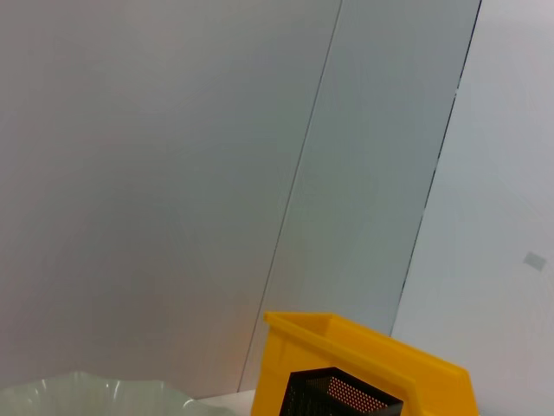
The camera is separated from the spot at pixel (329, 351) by 52.9 cm.
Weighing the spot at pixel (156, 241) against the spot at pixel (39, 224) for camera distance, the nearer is the spot at pixel (39, 224).
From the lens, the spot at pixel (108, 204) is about 47.1 cm away.
